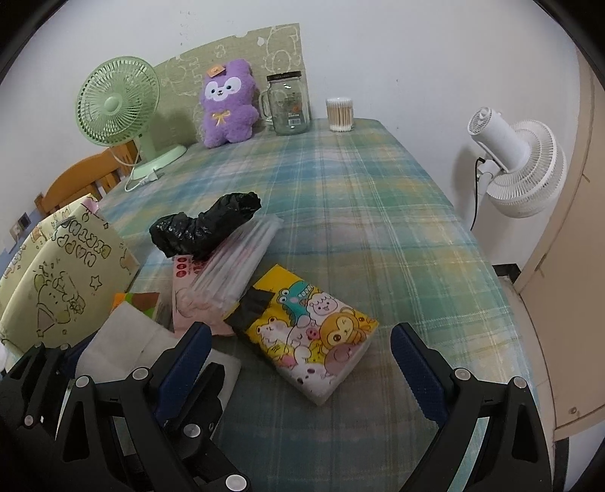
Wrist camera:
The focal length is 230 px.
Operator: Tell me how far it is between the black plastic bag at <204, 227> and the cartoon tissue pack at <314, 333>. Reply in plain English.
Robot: approx 0.120m
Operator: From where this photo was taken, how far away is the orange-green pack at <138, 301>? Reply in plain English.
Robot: The depth is 0.143m.
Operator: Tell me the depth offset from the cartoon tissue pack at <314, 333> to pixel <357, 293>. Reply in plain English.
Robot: The gap is 0.042m.
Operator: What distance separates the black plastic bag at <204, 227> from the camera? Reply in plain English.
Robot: The depth is 0.172m.
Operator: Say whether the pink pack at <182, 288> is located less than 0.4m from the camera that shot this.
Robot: yep
